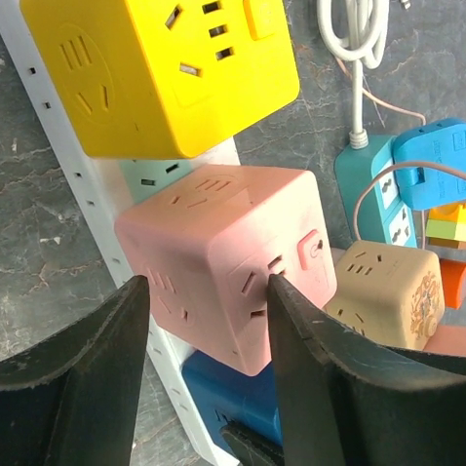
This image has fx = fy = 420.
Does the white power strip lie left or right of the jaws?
left

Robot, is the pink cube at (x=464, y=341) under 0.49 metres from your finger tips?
yes

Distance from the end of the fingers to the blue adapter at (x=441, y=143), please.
about 0.246 metres

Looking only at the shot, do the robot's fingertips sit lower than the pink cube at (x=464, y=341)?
no

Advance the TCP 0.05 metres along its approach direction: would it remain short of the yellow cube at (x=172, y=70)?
no

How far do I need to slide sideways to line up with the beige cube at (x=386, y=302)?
0.105 metres to the right

